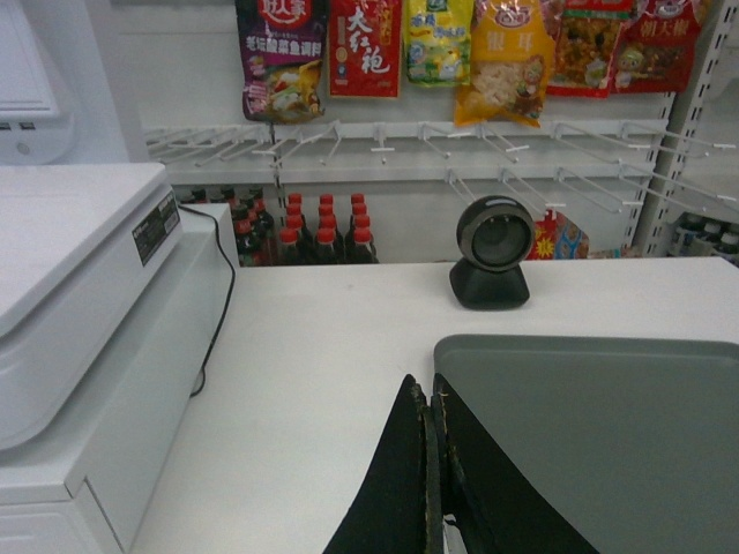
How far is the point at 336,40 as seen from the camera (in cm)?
89.6

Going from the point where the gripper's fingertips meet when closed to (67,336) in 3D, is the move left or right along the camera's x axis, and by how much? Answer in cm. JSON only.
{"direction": "left", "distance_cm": 18.9}

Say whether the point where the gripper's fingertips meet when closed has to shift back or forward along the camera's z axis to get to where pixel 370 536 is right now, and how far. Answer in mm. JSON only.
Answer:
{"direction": "back", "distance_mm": 39}

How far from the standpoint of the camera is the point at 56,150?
0.478 m

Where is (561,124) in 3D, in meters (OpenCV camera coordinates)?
(0.394, -0.356, 1.015)

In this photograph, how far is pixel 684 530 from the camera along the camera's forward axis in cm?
32.9

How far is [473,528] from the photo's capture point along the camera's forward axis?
0.232ft

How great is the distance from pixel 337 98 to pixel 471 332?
0.650 meters

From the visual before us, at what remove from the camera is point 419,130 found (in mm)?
1003

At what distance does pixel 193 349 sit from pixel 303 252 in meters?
0.448

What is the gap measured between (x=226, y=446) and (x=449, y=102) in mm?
840

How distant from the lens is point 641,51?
0.930 meters

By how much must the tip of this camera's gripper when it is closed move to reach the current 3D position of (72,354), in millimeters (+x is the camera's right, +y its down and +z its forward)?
(-188, 17, 168)

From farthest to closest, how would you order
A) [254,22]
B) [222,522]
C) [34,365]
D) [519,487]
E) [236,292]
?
1. [254,22]
2. [236,292]
3. [222,522]
4. [34,365]
5. [519,487]

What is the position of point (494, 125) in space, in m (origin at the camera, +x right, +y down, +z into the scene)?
(0.245, -0.349, 1.004)

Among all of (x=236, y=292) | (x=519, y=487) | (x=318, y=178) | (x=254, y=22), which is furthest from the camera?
(x=318, y=178)

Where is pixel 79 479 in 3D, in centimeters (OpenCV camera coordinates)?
(-16.4, 10.5, 25.1)

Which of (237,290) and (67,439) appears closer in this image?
(67,439)

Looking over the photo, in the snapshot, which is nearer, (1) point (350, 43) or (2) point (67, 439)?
(2) point (67, 439)

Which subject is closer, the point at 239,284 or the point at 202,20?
the point at 239,284

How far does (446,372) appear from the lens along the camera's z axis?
0.471 metres

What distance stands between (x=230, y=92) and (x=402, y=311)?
65.9 cm

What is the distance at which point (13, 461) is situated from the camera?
247 mm

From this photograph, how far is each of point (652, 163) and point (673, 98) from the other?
14.2 cm

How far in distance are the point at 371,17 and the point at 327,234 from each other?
423 mm

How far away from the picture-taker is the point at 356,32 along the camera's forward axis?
0.888 metres

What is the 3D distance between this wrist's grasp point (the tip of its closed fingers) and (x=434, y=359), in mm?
382
